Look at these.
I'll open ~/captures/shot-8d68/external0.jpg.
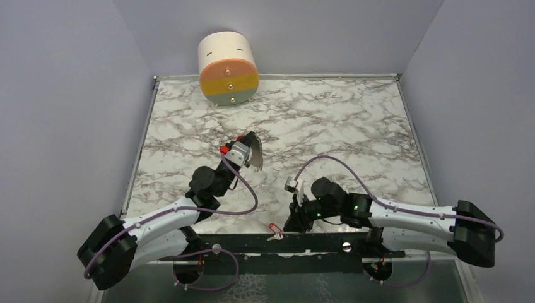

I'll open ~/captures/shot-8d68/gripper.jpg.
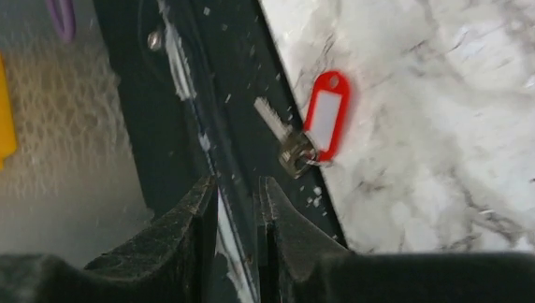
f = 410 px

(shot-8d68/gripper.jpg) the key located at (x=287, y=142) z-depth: 8.9 in.
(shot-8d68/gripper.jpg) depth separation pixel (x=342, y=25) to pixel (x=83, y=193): 3.8 in.
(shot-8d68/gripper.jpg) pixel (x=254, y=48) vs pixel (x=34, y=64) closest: Pixel (x=254, y=48).
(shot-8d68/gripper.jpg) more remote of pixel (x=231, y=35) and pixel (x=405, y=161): Pixel (x=231, y=35).
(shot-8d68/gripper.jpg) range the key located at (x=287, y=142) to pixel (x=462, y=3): 4.3 in.
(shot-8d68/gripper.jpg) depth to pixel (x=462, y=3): 7.3 in.
